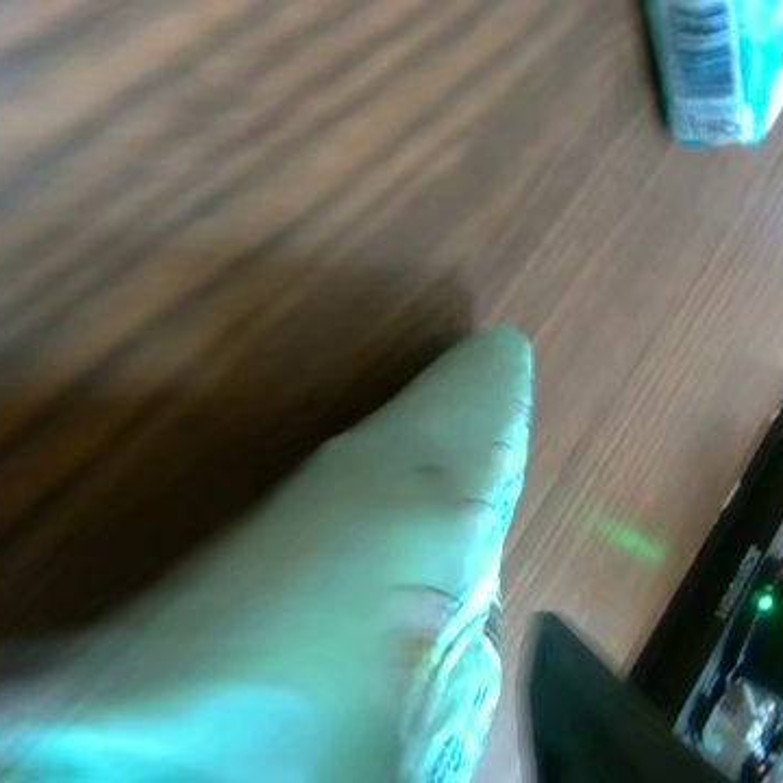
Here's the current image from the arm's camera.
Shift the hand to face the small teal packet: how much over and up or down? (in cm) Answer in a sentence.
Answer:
I'd say 7.4 centimetres right and 7.3 centimetres up.
